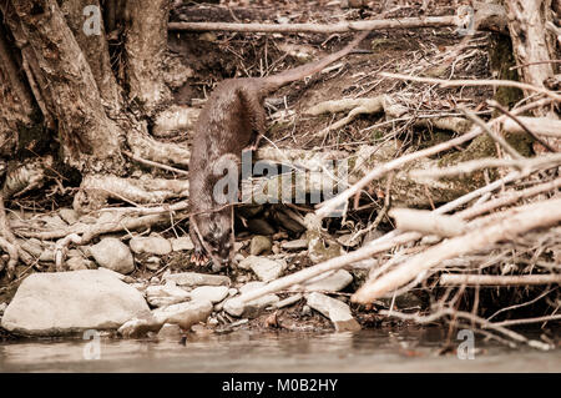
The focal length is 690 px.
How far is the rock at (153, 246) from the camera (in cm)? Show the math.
Edges: (128, 244), (172, 246)
Physical size ≈ 29.6 cm
Apparent size = √((172 - 128)² + (246 - 244)²) = 44 px
Depth = focal length · physical size / apparent size = 690 · 29.6 / 44 = 464.2 cm
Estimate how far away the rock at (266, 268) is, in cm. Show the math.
Edges: (239, 265), (283, 271)
Physical size ≈ 28.8 cm
Apparent size = √((283 - 239)² + (271 - 265)²) = 44 px
Depth = focal length · physical size / apparent size = 690 · 28.8 / 44 = 451.6 cm
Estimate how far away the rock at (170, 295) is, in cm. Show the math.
Edges: (146, 297), (190, 294)
Physical size ≈ 26.4 cm
Apparent size = √((190 - 146)² + (297 - 294)²) = 44 px
Depth = focal length · physical size / apparent size = 690 · 26.4 / 44 = 414.0 cm
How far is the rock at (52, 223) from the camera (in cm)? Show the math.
Edges: (44, 225), (67, 224)
Physical size ≈ 16.8 cm
Apparent size = √((67 - 44)² + (225 - 224)²) = 23 px
Depth = focal length · physical size / apparent size = 690 · 16.8 / 23 = 504.0 cm
